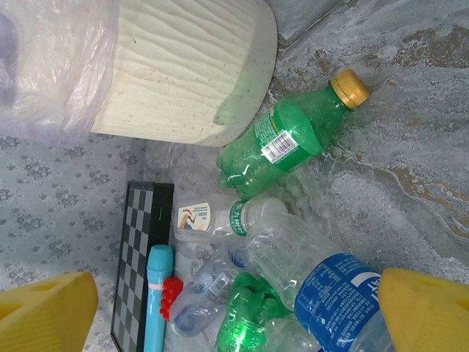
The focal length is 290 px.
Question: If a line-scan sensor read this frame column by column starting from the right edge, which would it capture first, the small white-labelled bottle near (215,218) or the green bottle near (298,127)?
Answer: the green bottle

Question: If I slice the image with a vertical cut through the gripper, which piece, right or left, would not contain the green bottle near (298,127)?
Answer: left

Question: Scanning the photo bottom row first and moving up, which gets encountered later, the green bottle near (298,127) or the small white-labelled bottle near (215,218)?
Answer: the green bottle

